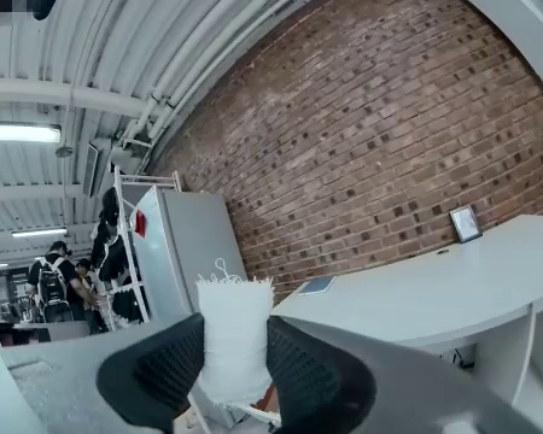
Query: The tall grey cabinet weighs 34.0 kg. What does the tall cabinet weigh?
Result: The tall cabinet weighs 34.0 kg.
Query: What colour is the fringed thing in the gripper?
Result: The fringed thing in the gripper is white.
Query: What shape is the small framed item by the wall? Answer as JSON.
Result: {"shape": "rectangular"}
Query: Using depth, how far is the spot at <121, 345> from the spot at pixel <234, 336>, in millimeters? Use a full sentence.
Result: The straight-line distance between the spot at <121, 345> and the spot at pixel <234, 336> is 62 mm.
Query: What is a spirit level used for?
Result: A spirit level is used to check whether a surface is level or upright.
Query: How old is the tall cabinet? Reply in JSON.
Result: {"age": null, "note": "can't tell from the photo"}
